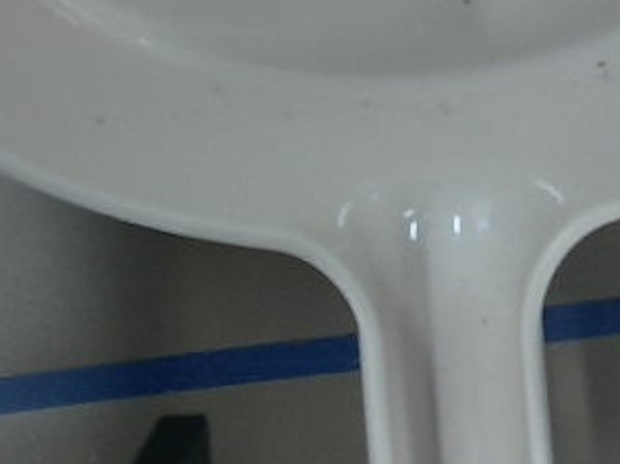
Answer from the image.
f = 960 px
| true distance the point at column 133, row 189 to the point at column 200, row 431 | 5.8 cm |
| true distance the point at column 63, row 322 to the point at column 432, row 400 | 10.9 cm |
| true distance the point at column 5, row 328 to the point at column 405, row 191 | 11.0 cm |
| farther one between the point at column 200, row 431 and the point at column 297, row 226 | The point at column 297, row 226 |
